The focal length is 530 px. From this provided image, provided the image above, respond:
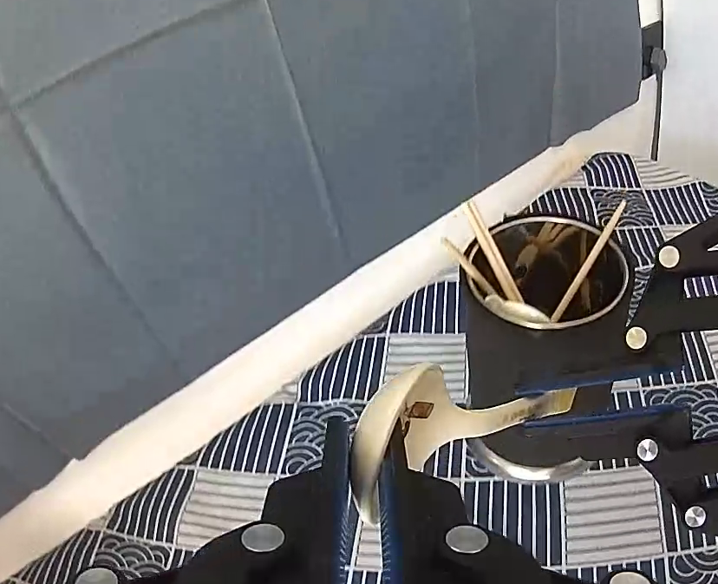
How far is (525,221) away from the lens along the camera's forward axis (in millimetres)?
336

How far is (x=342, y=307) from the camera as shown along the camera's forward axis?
1.779 feet

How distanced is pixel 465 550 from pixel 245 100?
0.391m

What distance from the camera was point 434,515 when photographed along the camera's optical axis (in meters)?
0.087

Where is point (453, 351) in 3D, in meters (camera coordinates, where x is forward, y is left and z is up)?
(0.473, -0.084, -0.054)

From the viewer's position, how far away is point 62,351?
0.399 meters

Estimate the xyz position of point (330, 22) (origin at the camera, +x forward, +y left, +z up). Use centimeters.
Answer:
(40.7, 2.3, 22.5)

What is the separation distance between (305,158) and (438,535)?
1.360 ft

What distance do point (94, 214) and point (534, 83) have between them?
507 mm

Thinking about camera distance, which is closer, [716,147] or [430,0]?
[430,0]

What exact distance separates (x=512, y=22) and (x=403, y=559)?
1.914 ft

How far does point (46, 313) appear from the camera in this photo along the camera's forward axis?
37.5 centimetres

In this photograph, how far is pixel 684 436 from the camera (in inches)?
5.55

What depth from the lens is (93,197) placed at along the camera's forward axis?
1.179ft

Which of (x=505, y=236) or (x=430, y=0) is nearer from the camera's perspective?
(x=505, y=236)

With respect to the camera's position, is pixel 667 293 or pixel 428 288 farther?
pixel 428 288

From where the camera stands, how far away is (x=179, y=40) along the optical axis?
34.4 cm
